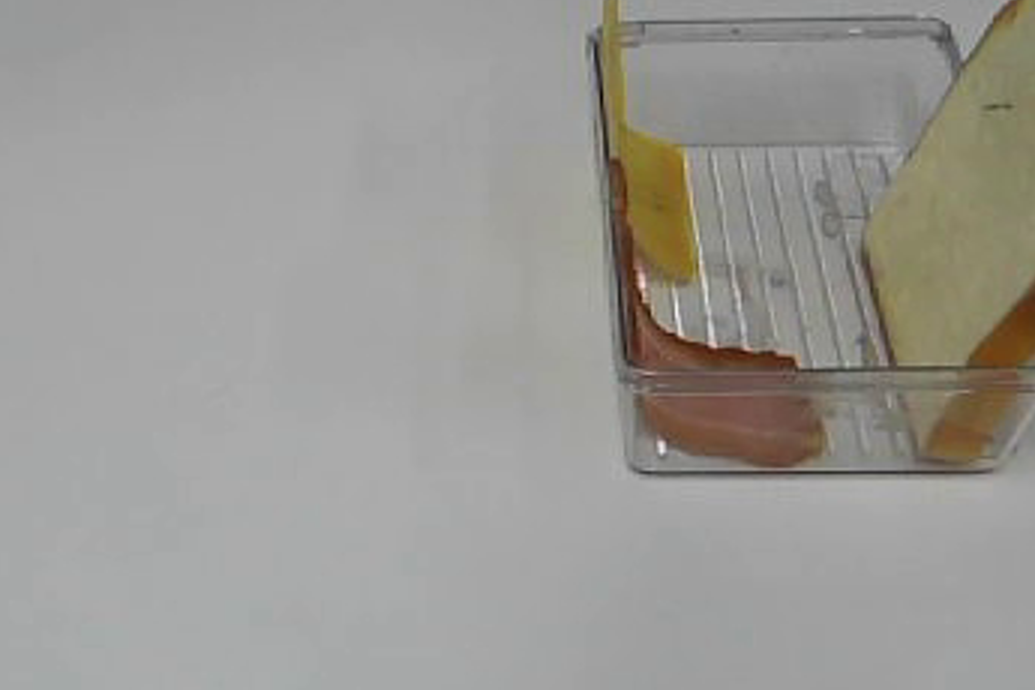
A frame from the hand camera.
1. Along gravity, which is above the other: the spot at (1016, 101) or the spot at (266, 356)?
The spot at (1016, 101).
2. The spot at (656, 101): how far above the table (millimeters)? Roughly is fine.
19mm.
